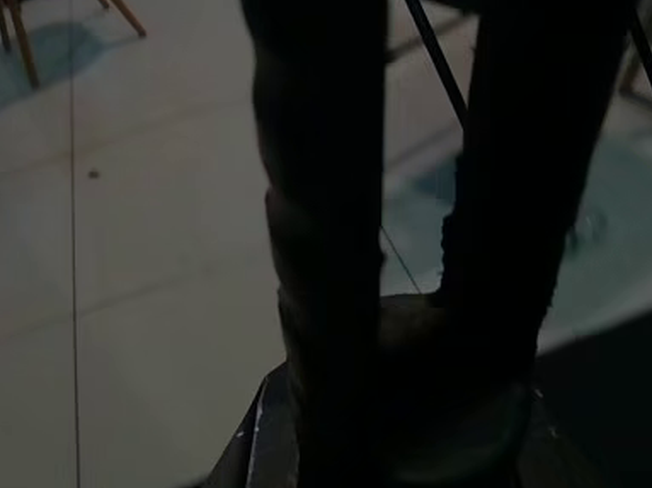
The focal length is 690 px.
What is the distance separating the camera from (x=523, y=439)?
7.0 centimetres

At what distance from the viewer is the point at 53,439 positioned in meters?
0.97

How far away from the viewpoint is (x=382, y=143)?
0.187 ft

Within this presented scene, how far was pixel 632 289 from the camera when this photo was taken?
0.96m

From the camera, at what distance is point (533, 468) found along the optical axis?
2.83 inches

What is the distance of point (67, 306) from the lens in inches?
45.53

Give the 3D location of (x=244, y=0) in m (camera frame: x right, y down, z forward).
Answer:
(-0.006, -0.019, 0.054)

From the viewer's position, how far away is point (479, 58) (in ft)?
0.20

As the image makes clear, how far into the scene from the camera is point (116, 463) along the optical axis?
0.92 m

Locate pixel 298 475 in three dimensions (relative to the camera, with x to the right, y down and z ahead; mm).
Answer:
(-3, 24, 70)

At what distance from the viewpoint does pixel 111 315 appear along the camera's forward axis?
1.12 m
